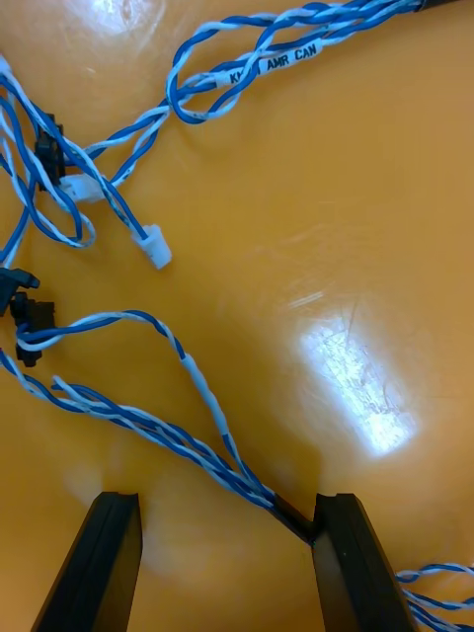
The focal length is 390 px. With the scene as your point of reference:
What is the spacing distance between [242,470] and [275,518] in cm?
2.0

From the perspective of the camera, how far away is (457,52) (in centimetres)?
8.8

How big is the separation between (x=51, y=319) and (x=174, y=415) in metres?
0.037

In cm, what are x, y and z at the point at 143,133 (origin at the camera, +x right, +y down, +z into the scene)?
(-1.8, -3.9, 8.2)

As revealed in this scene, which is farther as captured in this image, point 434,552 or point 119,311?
point 434,552

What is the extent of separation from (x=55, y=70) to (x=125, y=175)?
0.95 inches

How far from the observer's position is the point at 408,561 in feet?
0.396

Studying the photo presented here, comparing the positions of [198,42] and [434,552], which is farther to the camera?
[434,552]

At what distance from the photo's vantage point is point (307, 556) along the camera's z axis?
115 mm

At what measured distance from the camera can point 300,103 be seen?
3.37 inches

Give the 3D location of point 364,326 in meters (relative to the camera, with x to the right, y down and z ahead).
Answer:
(0.035, 0.003, 0.100)

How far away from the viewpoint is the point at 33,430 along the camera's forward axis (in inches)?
3.72

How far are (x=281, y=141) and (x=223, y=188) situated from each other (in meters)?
0.017

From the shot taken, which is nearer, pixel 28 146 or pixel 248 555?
pixel 28 146

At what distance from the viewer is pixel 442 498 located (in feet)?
0.383

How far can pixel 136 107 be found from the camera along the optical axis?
0.082 meters

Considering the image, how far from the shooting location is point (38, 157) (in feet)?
0.251

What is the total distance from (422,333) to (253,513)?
68 mm

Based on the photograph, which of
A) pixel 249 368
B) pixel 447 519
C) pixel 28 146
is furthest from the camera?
pixel 447 519

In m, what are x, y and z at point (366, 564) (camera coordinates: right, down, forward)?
(0.028, 0.051, 0.079)

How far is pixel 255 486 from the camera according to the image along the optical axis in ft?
0.344

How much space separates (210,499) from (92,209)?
80 millimetres

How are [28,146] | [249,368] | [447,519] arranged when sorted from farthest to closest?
[447,519] → [249,368] → [28,146]
